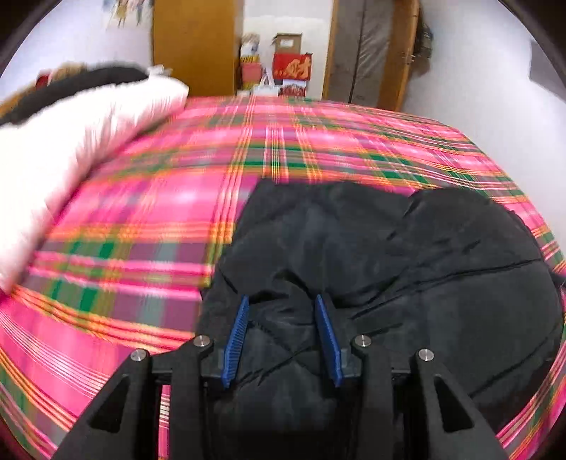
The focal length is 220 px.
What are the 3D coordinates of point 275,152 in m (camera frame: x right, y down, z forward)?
(-0.009, -0.181, 0.408)

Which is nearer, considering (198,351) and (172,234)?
(198,351)

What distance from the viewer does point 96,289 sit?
0.185 metres

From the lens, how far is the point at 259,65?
1.626 m

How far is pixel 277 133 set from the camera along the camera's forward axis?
0.481 metres

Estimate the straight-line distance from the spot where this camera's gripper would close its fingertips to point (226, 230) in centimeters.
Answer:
14.9

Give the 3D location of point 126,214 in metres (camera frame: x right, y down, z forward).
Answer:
(-0.231, -0.042, 0.267)

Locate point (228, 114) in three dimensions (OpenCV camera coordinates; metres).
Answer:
(-0.169, -0.418, 0.606)

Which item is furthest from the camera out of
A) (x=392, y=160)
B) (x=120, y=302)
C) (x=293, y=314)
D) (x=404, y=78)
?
(x=404, y=78)

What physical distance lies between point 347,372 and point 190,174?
1.207ft

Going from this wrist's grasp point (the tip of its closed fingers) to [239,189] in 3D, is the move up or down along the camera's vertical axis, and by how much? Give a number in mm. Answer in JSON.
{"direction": "up", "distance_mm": 114}

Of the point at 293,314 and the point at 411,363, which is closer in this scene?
the point at 411,363

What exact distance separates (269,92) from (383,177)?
1.958m

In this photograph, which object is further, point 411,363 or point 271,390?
point 271,390

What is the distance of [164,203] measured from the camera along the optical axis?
11.29 inches

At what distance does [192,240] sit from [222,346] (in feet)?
0.629

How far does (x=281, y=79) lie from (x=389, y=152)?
2.031m

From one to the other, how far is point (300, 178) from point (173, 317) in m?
0.274

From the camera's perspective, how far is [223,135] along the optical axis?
18.54 inches

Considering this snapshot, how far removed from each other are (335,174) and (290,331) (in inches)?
12.46

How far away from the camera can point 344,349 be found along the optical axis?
73 mm

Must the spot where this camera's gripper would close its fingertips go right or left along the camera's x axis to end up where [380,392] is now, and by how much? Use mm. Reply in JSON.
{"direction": "right", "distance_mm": 30}

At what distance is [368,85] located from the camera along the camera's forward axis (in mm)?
2140

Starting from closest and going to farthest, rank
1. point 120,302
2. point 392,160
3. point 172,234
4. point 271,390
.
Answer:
point 271,390 → point 120,302 → point 172,234 → point 392,160

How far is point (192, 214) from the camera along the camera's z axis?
0.273 m

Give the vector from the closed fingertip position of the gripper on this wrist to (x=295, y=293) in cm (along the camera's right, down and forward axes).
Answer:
(1.0, -0.4, -0.1)

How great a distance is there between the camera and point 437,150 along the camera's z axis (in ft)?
1.802
